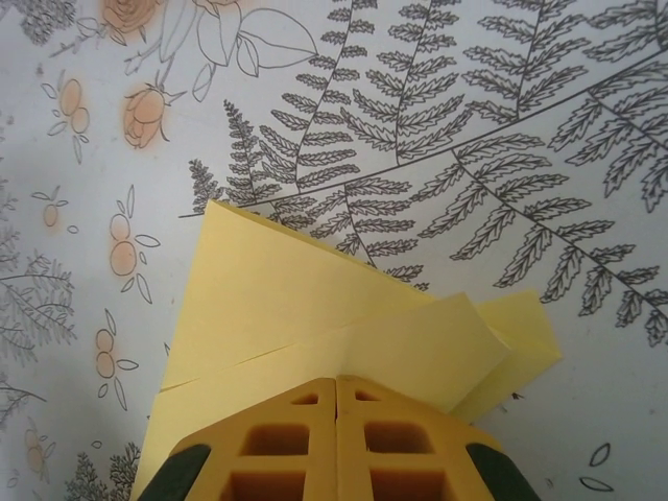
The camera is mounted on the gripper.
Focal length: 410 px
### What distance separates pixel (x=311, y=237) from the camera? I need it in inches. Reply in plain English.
The camera sees pixel (x=311, y=237) at a depth of 3.9 inches.

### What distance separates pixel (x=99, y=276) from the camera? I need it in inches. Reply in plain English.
The camera sees pixel (x=99, y=276) at a depth of 5.3 inches.

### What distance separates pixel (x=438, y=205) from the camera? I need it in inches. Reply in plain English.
The camera sees pixel (x=438, y=205) at a depth of 3.3 inches.

